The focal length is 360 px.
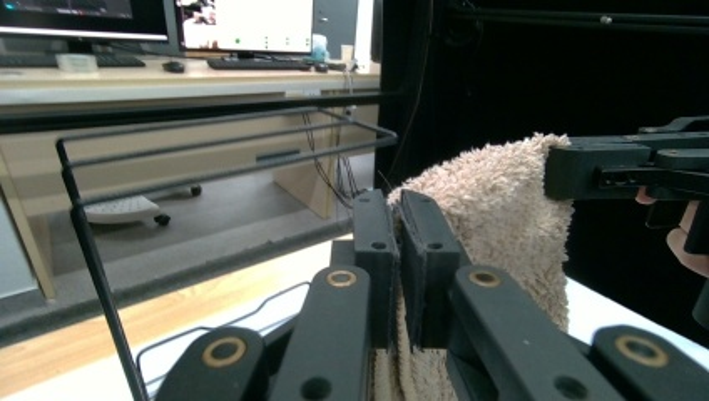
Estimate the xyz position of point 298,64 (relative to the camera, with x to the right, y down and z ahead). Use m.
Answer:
(-0.267, -0.644, 1.706)

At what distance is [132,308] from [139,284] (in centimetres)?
105.5

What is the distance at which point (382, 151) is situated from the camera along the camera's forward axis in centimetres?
165.0

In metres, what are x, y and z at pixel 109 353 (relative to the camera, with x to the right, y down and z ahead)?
(-0.276, 0.172, 0.405)

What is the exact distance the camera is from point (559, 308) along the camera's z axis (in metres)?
0.191

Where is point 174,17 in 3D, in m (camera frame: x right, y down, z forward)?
(-0.744, -0.757, 1.486)

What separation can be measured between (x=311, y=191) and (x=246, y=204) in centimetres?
36.6

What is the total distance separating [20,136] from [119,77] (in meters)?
0.320

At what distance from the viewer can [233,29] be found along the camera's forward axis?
1615 millimetres

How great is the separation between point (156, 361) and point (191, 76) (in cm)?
116.0

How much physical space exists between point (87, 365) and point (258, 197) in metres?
1.722

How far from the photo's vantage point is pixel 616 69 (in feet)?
3.470

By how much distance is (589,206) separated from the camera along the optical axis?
1.209 meters

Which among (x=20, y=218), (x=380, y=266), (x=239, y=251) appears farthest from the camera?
(x=239, y=251)

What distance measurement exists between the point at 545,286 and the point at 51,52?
1.859 meters

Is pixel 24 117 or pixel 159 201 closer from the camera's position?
pixel 24 117

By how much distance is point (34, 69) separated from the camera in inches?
44.08

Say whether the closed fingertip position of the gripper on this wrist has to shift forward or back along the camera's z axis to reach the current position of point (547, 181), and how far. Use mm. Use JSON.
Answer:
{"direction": "forward", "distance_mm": 56}

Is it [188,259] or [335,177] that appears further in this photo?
[335,177]

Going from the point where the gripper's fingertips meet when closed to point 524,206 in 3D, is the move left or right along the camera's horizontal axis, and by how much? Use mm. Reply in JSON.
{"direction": "right", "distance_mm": 69}

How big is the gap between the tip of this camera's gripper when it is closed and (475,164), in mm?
77

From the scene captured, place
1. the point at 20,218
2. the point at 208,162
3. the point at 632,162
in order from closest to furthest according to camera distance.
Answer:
the point at 632,162 < the point at 20,218 < the point at 208,162

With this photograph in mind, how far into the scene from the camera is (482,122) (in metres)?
1.493

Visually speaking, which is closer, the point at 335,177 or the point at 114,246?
the point at 114,246

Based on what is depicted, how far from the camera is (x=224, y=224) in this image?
1795mm

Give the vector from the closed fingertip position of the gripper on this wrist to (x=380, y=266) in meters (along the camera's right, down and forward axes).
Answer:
(-0.004, 0.007, -0.034)

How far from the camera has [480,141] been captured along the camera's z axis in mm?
1521
